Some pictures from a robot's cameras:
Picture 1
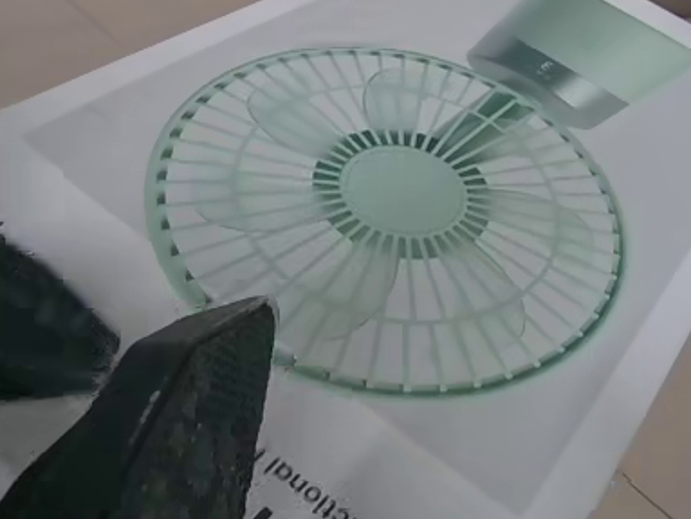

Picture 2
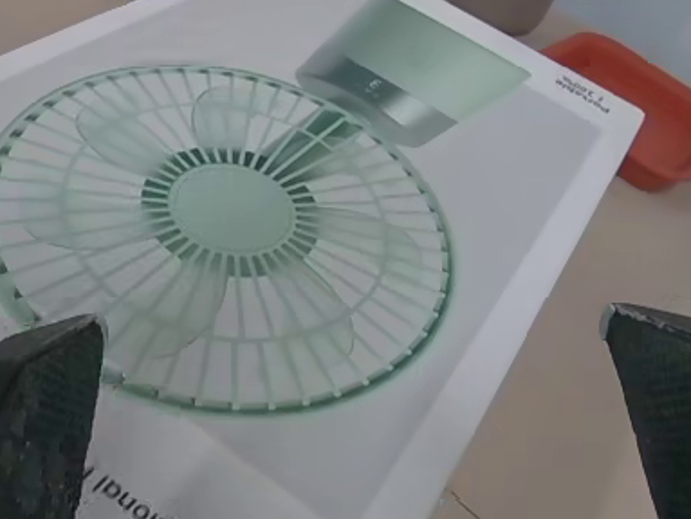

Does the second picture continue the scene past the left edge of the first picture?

no

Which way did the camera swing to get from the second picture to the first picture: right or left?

left

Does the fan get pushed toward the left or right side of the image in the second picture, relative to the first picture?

left

